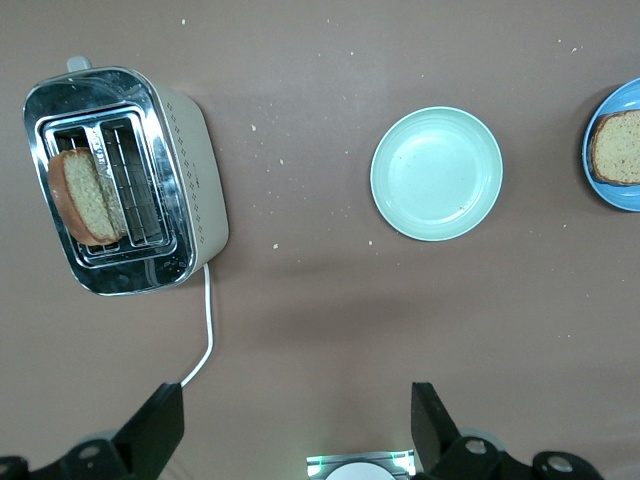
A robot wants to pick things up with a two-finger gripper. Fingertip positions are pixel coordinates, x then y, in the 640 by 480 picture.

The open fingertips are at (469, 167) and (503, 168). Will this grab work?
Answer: Yes

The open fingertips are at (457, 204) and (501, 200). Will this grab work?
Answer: No

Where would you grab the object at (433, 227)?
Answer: [[460, 192], [497, 213]]

